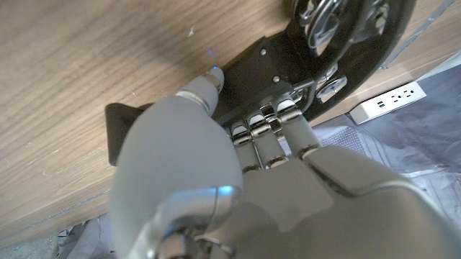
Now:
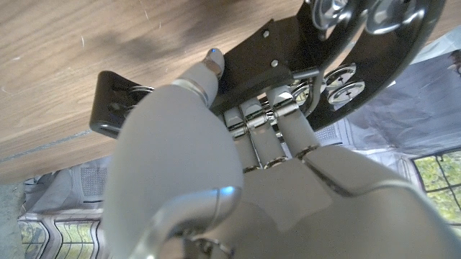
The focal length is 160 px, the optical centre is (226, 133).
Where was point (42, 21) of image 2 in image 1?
[77, 123]
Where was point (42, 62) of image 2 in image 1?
[77, 149]
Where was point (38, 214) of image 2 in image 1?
out of view
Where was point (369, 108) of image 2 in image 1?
[401, 124]
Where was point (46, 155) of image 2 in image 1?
[78, 211]
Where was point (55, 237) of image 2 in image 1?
out of view
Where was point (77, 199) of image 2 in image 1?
[104, 249]
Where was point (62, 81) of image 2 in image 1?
[93, 158]
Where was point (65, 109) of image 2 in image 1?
[95, 176]
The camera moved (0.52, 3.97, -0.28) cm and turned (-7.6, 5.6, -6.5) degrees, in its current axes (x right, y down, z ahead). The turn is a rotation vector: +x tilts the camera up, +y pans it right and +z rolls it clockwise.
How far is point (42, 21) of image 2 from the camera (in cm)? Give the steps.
Same point in image 1: (77, 123)
Lens distortion: small, but non-square pixels can throw off triangulation
Estimated depth: about 12.6 cm
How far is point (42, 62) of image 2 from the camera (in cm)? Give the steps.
Same point in image 1: (77, 149)
Lens distortion: small, but non-square pixels can throw off triangulation
Estimated depth: about 16.0 cm
